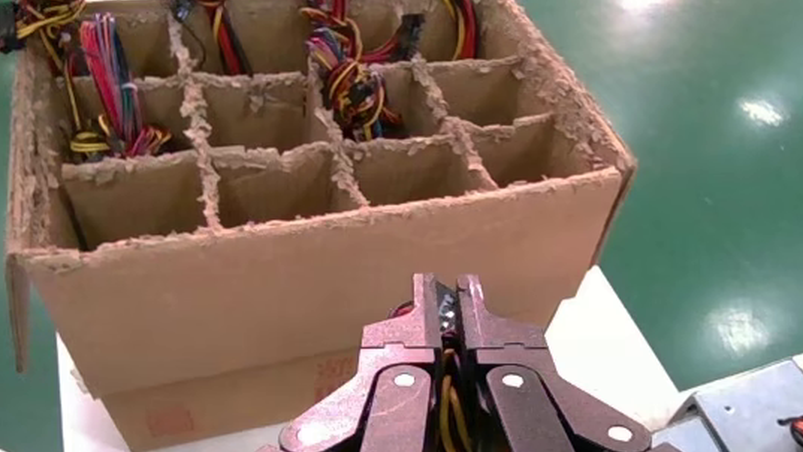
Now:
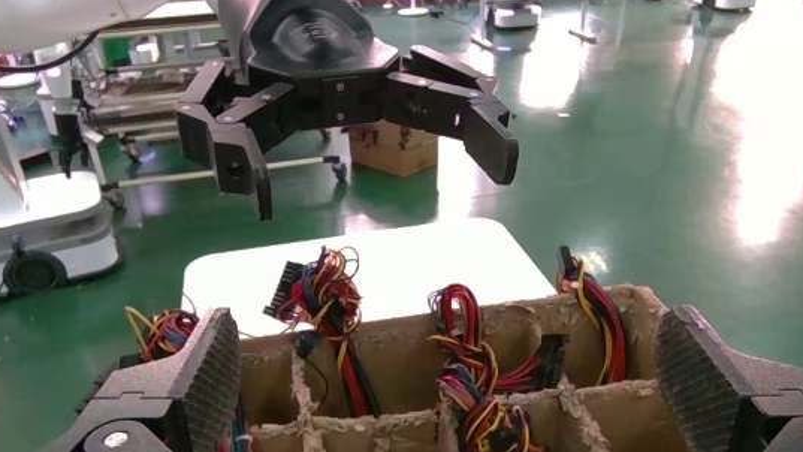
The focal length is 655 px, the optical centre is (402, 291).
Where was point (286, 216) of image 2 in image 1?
out of view
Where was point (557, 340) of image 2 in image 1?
[414, 20]
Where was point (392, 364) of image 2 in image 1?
[265, 36]
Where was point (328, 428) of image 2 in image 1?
[207, 83]
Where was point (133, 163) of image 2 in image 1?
out of view
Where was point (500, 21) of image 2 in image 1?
out of view
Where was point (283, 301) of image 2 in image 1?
out of view
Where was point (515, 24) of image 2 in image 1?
out of view
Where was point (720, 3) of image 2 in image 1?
out of view
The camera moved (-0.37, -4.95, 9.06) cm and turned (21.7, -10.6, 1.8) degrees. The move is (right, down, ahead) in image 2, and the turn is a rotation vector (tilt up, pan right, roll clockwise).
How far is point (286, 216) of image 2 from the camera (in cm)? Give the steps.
Same point in image 1: out of view, so can't triangulate
Depth: about 288.9 cm
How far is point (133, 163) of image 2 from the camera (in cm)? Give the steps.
Same point in image 1: out of view, so can't triangulate
Depth: about 347.1 cm
